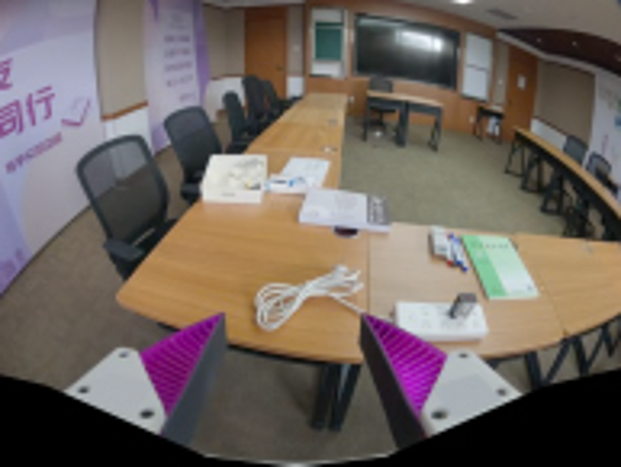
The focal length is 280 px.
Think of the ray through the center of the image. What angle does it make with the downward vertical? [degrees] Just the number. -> 54
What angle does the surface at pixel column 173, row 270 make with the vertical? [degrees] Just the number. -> 90
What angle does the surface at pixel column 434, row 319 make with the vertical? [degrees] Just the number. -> 89
